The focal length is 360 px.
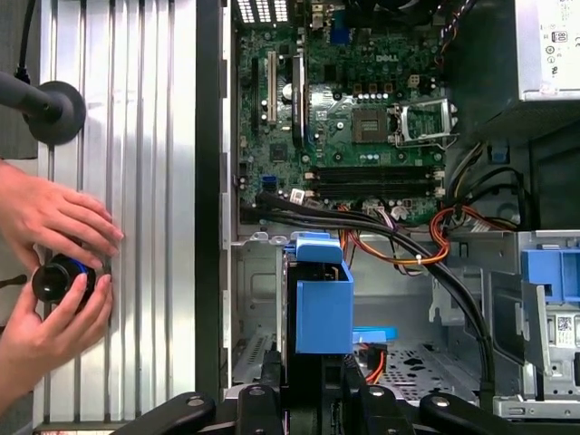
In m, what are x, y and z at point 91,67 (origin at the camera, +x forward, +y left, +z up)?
(0.469, 0.263, 0.204)

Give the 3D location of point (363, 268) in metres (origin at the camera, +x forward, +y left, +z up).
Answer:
(0.440, -0.090, -0.058)

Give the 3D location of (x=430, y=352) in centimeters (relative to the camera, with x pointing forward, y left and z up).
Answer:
(41.2, -16.2, -15.1)

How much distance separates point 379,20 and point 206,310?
33.7 centimetres

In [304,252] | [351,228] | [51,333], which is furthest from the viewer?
[51,333]

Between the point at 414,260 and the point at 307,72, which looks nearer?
the point at 414,260

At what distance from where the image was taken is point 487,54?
0.333m

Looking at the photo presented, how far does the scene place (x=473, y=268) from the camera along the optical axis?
1.145 ft

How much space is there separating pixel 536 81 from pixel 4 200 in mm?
563

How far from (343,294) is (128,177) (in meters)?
0.418

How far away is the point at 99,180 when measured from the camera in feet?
1.519

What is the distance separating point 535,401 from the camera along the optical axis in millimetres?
265

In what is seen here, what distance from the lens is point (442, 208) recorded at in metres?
0.405

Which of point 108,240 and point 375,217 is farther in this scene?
point 108,240

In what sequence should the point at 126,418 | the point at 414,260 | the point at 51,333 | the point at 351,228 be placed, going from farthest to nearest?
1. the point at 126,418
2. the point at 51,333
3. the point at 351,228
4. the point at 414,260

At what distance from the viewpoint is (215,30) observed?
284 mm

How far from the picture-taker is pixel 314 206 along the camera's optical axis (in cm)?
36.5

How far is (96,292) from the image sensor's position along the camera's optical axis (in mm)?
427

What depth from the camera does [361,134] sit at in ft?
1.402

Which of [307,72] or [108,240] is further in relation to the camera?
[108,240]

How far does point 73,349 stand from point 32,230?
0.147m

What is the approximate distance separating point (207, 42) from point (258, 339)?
31.0cm
